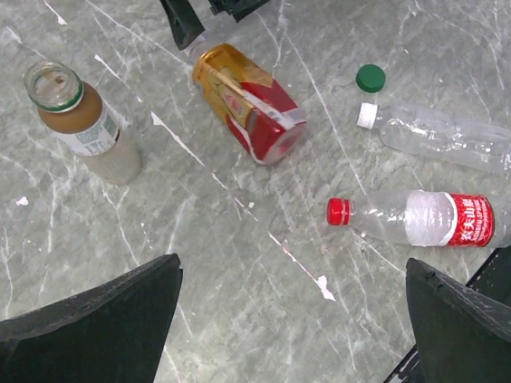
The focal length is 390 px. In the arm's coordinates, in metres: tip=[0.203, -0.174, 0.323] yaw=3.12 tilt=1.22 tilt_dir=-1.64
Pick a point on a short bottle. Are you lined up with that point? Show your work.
Short bottle: at (477, 145)
Going straight down, the gripper lands at: (265, 324)
Offset right in the picture ~ 0.250 m
Offset up in the picture ~ 0.216 m
Picture right, in the arm's axes = (cos(yaw), sin(yaw)) = (cos(3.12), sin(3.12)) = (-1.000, 0.022)
Picture up, in the arm's axes = (-sin(yaw), cos(yaw)) = (-0.022, -1.000)
Move = offset right * picture right + offset up * picture up = 0.250 * (-1.000, 0.022) + 0.216 * (-0.022, -1.000) = (-0.255, -0.210) m
Goal = tip + move = (0.203, -0.174) + (-0.255, -0.210) = (-0.052, -0.384) m
Length of the move = sqrt((-0.255)**2 + (-0.210)**2) = 0.330 m
Lined up (within 0.02 m)? 0.330 >= 0.02, so no
